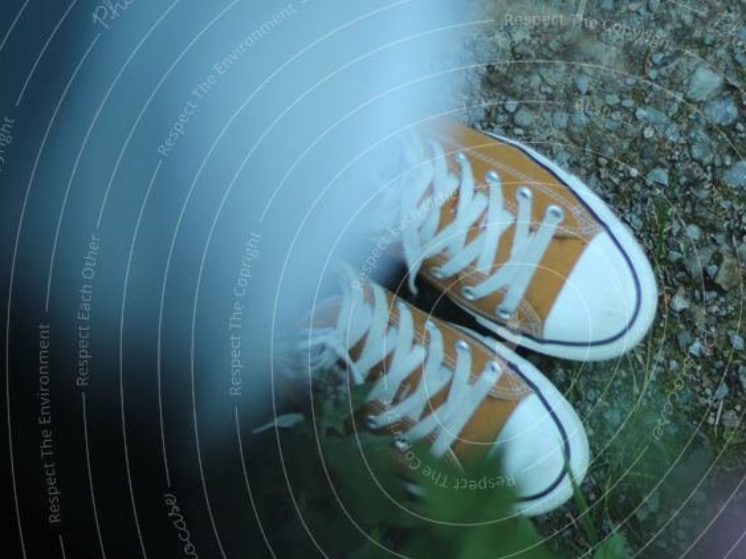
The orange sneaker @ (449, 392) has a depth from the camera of 70.8 centimetres.
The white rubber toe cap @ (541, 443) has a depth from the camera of 71.2 centimetres.
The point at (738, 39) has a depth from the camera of 70.0 centimetres.
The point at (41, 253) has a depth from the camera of 67.1 centimetres.
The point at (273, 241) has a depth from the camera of 69.3 centimetres.
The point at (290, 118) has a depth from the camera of 69.2 centimetres.
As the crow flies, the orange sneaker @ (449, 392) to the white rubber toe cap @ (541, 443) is 6.2 centimetres.
